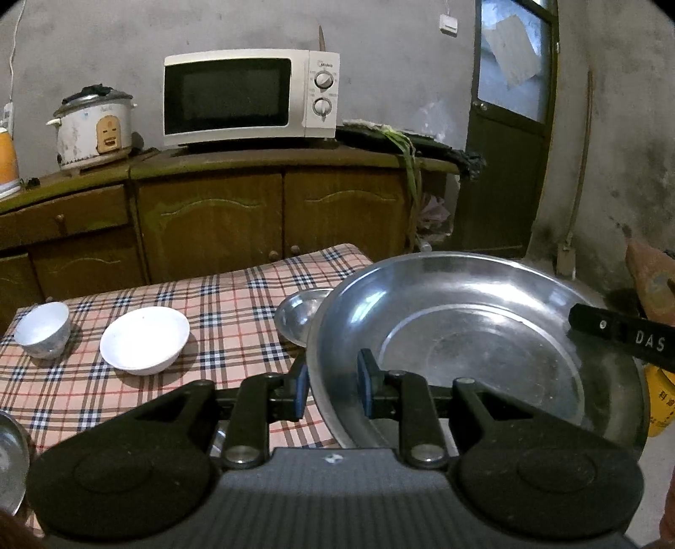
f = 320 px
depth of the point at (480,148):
1.450 metres
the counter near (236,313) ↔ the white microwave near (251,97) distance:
0.537 metres
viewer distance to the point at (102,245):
0.649 metres
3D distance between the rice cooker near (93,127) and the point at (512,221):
2.231 metres
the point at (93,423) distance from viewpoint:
0.310 metres
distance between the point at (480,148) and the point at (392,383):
1.735 metres
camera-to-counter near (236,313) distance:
0.552 metres
